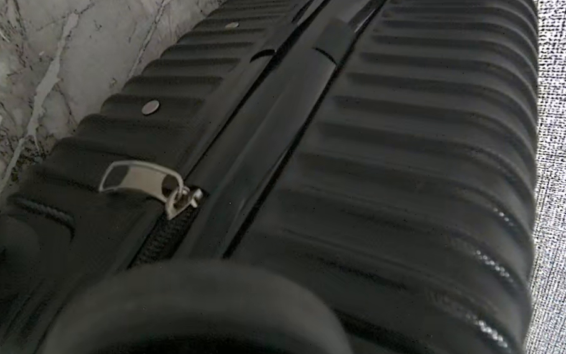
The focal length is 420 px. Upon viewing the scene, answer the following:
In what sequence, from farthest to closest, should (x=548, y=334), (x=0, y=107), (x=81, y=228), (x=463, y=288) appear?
1. (x=548, y=334)
2. (x=0, y=107)
3. (x=81, y=228)
4. (x=463, y=288)

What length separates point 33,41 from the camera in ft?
0.646

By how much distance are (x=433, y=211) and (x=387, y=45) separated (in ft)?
0.362

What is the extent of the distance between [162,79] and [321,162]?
0.111 metres

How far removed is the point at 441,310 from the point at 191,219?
0.264ft

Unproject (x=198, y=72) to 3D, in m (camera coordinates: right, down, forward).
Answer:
(-0.049, -0.055, 0.226)

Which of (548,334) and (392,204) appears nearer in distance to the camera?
(392,204)

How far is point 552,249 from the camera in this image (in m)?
0.604

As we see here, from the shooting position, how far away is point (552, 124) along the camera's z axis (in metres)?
0.490

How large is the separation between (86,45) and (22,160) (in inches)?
2.88

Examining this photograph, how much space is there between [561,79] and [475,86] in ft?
1.057

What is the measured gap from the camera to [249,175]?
0.160m

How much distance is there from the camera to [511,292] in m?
0.138

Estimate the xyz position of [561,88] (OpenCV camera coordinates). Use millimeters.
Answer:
(270, -87, 459)

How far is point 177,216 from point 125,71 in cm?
15.1

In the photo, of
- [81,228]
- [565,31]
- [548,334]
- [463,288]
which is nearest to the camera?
[463,288]

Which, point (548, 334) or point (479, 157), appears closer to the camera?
point (479, 157)

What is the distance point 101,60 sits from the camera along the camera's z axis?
0.788 ft

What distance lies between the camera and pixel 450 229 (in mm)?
144

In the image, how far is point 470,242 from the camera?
0.466 ft

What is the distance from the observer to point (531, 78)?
8.36 inches

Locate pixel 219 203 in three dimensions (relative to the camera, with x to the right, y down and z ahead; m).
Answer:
(-0.024, 0.009, 0.151)

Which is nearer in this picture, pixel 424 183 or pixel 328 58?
pixel 424 183
